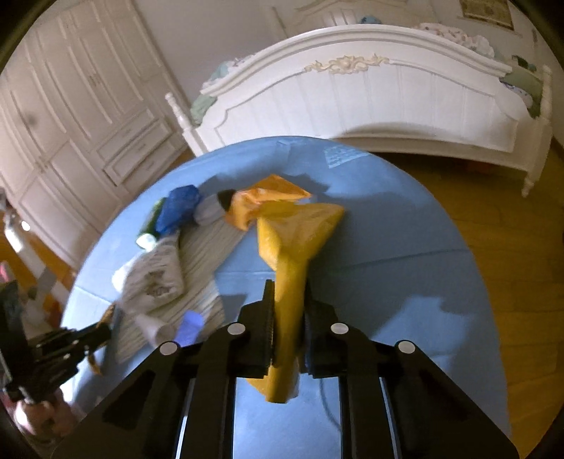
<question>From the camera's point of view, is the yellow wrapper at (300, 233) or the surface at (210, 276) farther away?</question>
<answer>the surface at (210, 276)</answer>
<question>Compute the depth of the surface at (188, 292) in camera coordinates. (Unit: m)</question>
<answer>0.18 m</answer>
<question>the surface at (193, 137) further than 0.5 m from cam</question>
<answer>yes</answer>
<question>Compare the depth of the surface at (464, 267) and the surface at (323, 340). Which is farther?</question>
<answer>the surface at (464, 267)</answer>
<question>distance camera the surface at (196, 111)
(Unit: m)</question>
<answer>0.99 m</answer>
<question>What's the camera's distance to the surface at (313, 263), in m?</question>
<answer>0.15 m</answer>
